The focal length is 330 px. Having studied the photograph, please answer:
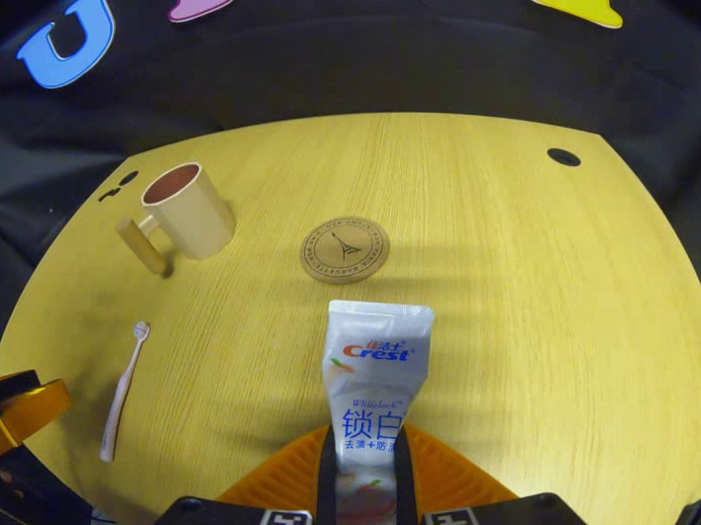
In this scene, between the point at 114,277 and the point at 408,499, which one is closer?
the point at 408,499

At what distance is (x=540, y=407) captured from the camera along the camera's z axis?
19.3 centimetres

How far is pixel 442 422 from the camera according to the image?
8.01 inches

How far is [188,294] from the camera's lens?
329mm

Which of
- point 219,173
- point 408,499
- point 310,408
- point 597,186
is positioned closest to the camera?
point 408,499

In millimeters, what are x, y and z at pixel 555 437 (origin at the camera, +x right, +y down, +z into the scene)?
(160, 150, 173)

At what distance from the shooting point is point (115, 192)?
548mm

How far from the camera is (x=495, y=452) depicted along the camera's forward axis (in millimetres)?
179

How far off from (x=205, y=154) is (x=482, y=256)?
21.58 inches

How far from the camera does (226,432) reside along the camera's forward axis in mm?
220

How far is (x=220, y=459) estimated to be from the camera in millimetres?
203

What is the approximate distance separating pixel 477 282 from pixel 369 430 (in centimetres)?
21.1

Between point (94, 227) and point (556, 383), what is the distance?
2.470 feet

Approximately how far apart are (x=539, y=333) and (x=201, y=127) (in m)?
0.729

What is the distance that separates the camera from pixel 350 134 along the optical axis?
19.99 inches

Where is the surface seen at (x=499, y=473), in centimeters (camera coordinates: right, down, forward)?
(11.0, 17.3, 16.6)

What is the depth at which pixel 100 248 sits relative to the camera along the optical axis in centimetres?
42.5

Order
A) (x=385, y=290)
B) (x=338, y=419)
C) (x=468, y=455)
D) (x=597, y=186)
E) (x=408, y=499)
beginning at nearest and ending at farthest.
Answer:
(x=408, y=499)
(x=338, y=419)
(x=468, y=455)
(x=385, y=290)
(x=597, y=186)

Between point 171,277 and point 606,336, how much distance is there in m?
0.480

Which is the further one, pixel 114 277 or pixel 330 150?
pixel 330 150

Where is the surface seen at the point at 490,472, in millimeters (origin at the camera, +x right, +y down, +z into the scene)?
(103, 172, 168)

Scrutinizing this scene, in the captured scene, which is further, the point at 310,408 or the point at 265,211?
the point at 265,211

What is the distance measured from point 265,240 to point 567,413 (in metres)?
0.366
